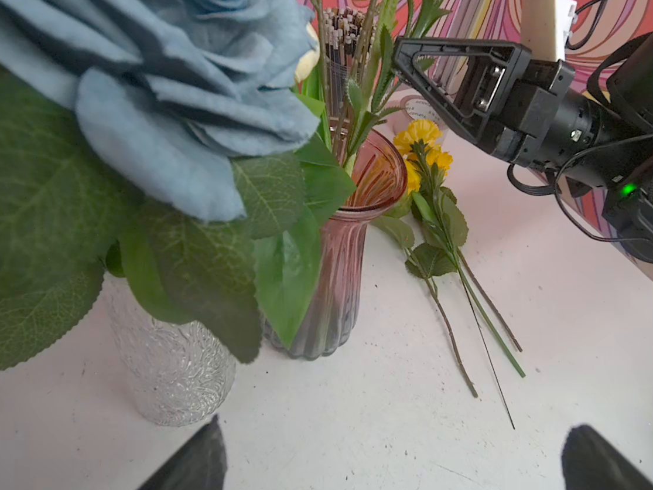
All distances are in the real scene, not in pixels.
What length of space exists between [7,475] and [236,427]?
15.7 cm

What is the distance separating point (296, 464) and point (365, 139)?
0.883ft

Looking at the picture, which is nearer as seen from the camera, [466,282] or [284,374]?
[284,374]

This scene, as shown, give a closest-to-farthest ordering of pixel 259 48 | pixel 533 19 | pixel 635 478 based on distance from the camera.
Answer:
1. pixel 635 478
2. pixel 259 48
3. pixel 533 19

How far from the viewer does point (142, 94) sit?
0.090 meters

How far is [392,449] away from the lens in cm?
37.7

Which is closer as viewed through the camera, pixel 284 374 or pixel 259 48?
pixel 259 48

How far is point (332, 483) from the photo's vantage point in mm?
357

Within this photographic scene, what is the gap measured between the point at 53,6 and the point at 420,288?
45.6 cm

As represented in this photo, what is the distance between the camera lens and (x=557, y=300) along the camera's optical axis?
1.680 feet

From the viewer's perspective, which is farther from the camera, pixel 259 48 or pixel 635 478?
pixel 259 48

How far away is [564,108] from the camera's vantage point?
24.5cm

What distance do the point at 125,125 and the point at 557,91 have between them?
0.805 ft

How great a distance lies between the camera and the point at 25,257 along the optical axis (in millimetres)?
79

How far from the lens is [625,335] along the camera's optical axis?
1.621 feet

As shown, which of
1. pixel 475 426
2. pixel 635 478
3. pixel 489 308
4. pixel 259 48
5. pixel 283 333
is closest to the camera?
pixel 635 478

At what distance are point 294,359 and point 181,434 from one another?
4.35 inches

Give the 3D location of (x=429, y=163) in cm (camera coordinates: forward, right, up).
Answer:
(55.1, 15.3, 11.1)

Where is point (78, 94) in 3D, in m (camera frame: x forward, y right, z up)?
(0.079, -0.044, 0.026)

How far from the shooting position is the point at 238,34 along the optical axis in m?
0.101

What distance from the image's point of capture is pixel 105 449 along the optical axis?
35.6cm

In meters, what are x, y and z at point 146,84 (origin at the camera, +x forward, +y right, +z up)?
(0.092, -0.038, 0.033)

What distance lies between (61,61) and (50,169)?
0.020m
